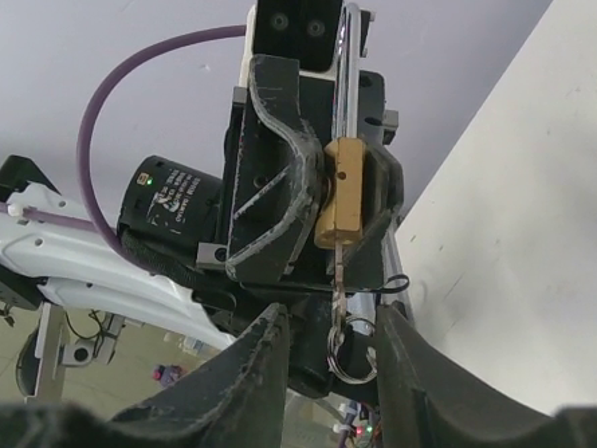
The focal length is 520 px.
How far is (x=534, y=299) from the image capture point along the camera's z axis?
0.36m

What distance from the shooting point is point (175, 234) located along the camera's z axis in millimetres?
295

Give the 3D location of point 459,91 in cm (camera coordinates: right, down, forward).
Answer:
(21.1, -17.2, 67.8)

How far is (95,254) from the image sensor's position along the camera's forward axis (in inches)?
16.45

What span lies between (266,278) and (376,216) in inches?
2.95

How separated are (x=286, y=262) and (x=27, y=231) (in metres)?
0.30

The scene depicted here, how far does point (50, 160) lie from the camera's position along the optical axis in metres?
0.75

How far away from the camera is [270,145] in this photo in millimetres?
221

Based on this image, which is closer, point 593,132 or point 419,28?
point 593,132

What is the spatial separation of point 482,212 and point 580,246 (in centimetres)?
15.2

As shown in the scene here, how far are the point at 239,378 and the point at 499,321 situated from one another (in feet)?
1.12

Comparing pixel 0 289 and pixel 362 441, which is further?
pixel 362 441

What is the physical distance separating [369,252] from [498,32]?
22.33 inches

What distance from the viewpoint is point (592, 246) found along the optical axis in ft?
1.07

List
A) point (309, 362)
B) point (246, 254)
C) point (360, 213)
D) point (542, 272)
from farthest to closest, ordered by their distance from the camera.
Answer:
point (309, 362), point (542, 272), point (246, 254), point (360, 213)

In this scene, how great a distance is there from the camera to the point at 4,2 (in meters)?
0.65

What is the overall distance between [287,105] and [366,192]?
8.0 cm

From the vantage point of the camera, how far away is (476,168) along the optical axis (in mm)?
543

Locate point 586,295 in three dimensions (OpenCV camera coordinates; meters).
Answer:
(0.180, 0.045, 0.311)

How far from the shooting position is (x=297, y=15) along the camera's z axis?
25.9 centimetres

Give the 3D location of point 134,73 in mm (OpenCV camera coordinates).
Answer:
(-206, -190, 688)

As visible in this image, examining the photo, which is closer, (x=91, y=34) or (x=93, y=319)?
(x=91, y=34)

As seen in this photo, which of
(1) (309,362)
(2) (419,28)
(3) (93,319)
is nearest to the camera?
(1) (309,362)
